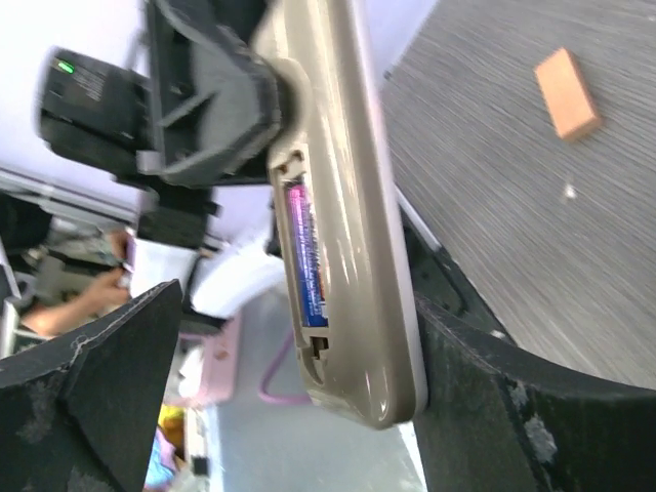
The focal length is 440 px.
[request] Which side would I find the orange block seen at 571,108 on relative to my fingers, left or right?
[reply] right
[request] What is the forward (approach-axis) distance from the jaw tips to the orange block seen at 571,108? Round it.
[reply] 8 in
